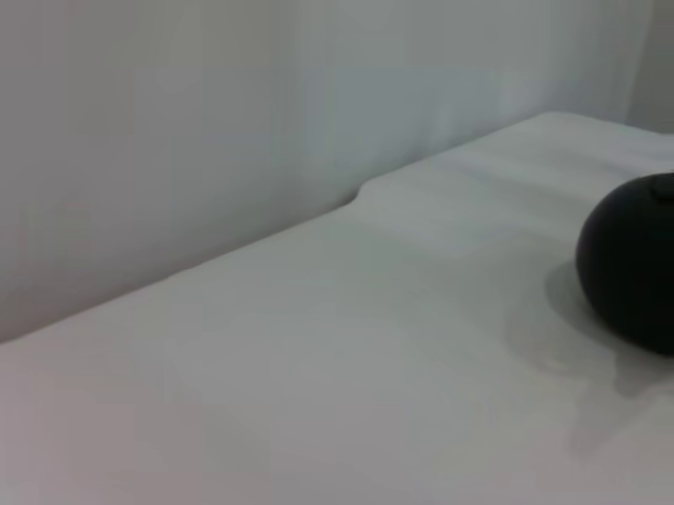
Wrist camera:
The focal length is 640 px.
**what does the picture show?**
a smooth black rounded object, cut off by the right edge, sits on a whitish surface next to a plain pale wall.

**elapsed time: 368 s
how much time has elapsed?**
368 s

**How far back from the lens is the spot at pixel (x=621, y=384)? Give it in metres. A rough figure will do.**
~0.36 metres

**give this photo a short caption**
dark round object on a pale surface

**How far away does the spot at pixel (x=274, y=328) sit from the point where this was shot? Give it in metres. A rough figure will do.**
~0.40 metres

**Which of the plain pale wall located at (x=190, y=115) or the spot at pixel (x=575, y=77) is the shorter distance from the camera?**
the plain pale wall located at (x=190, y=115)

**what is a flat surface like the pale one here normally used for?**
it's normally used for resting things on.

